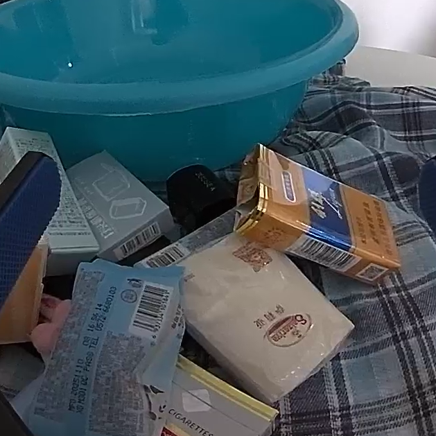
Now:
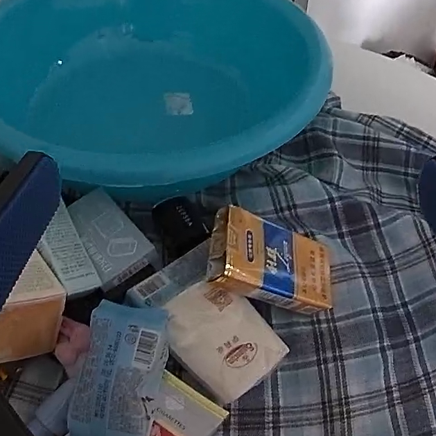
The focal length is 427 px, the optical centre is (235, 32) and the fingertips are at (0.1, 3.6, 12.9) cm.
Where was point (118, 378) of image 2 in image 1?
[107, 349]
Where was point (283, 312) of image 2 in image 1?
[339, 279]
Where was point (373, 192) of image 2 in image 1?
[421, 156]
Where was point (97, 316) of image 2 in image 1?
[85, 269]
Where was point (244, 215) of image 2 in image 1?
[277, 157]
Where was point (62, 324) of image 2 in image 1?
[42, 299]
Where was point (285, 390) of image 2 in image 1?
[355, 383]
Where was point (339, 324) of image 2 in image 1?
[413, 291]
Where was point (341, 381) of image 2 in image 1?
[430, 358]
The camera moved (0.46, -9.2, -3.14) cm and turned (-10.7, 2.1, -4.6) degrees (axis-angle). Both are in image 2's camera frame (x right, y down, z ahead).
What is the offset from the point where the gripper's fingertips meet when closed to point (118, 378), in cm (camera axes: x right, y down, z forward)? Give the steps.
In image 1: (107, 349)
Lens distortion: too large to triangulate
Depth ~ 15.3 cm
Right of the camera ~ -5.8 cm
Down from the camera ~ 17.1 cm
Offset = (right, down, depth) - fingertips = (-5.8, 17.1, 15.3) - (0.1, 3.6, 12.9) = (-5.9, 13.5, 2.4) cm
Would the fingertips close on that exact spot? no
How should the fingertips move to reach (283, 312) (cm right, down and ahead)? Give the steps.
In image 1: (339, 279)
Lens distortion: too large to triangulate
Depth ~ 24.2 cm
Right of the camera ~ 3.3 cm
Down from the camera ~ 18.9 cm
Offset = (right, down, depth) - fingertips = (3.3, 18.9, 24.2) - (0.1, 3.6, 12.9) = (3.2, 15.3, 11.3) cm
Would the fingertips close on that exact spot? no
